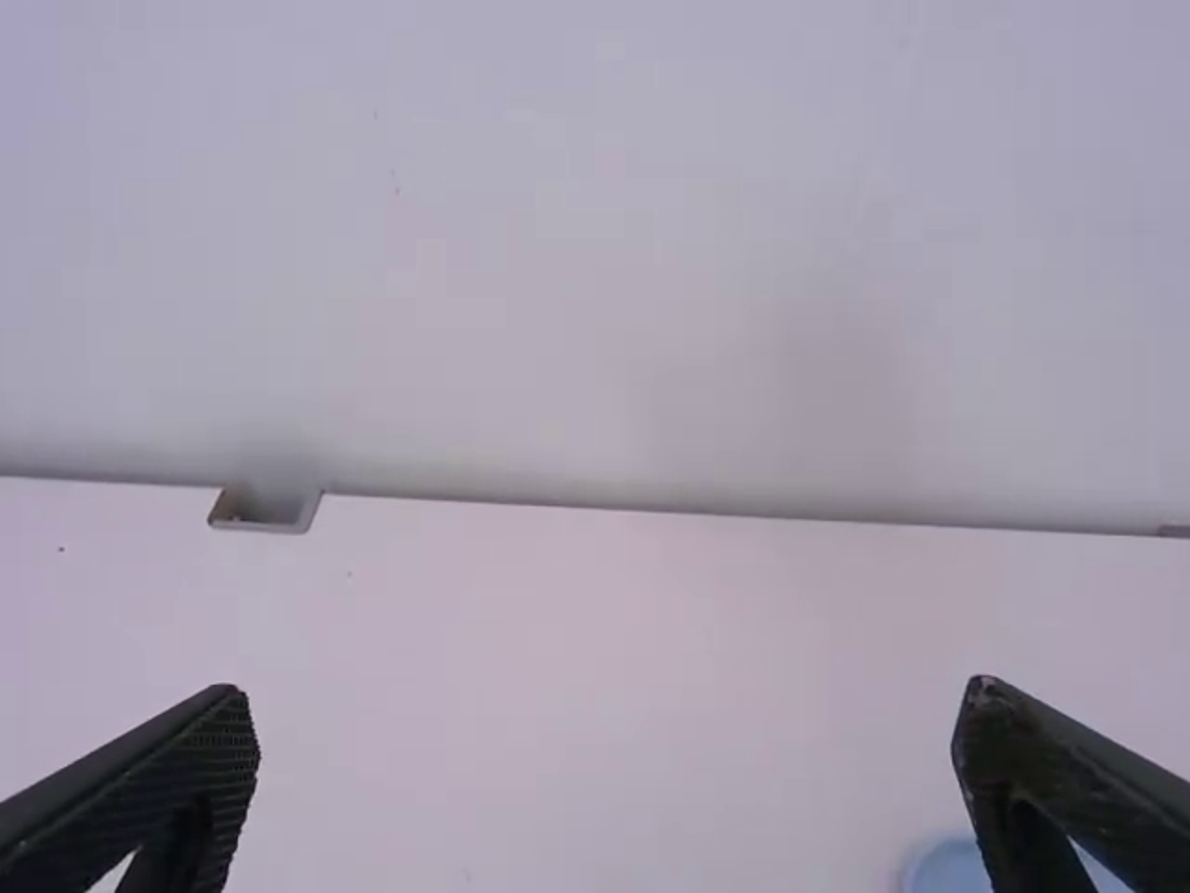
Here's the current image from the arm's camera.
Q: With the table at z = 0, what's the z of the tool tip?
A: 0.264 m.
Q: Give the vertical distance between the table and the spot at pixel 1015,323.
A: 0.142 m.
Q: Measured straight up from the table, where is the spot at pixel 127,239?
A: 0.166 m.
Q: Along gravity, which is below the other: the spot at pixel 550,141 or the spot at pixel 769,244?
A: The spot at pixel 769,244.
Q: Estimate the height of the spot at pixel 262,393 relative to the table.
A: 0.065 m.
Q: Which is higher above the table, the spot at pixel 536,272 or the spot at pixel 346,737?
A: The spot at pixel 536,272.
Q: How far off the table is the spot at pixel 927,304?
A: 0.151 m.
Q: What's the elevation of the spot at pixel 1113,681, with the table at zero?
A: 0.000 m.
